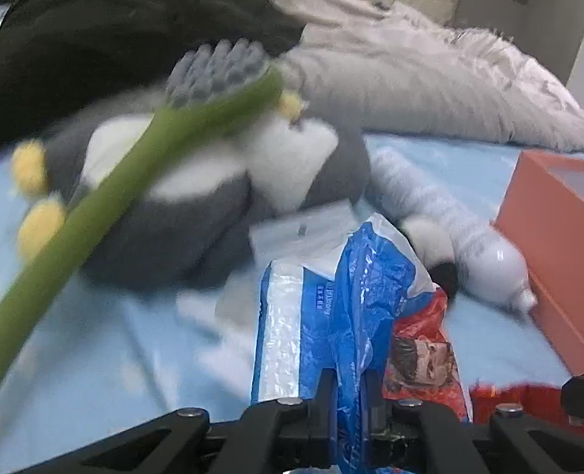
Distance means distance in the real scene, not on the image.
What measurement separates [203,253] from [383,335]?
19.8 cm

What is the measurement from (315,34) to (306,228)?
665 millimetres

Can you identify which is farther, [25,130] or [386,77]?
[386,77]

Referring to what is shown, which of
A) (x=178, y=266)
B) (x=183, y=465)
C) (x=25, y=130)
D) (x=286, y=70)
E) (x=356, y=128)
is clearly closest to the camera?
(x=183, y=465)

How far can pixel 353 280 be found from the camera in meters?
0.176

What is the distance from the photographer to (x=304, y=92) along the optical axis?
1.947 ft

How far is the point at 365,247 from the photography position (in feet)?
0.619

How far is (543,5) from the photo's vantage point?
68.09 inches

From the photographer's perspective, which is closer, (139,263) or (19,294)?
(19,294)

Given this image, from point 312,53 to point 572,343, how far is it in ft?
1.709

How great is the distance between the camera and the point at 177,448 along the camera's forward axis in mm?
78

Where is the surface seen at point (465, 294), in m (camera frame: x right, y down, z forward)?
(0.154, 0.050, 0.384)

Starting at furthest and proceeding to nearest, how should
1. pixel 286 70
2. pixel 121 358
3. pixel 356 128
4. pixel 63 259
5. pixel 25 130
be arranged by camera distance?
pixel 286 70 → pixel 25 130 → pixel 356 128 → pixel 121 358 → pixel 63 259

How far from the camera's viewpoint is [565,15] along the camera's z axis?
1608 mm

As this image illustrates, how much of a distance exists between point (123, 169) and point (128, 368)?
0.133 m

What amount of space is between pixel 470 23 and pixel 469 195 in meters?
1.743

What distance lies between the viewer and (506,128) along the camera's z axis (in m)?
0.673

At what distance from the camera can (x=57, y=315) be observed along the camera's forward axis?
30.0cm

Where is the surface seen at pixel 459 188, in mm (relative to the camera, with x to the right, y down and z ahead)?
(211, -65, 552)

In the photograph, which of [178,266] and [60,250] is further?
[178,266]

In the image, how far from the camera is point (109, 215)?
0.280m

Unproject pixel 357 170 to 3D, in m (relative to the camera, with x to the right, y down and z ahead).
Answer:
(0.058, -0.060, 0.405)

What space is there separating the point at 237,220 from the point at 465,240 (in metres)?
0.197
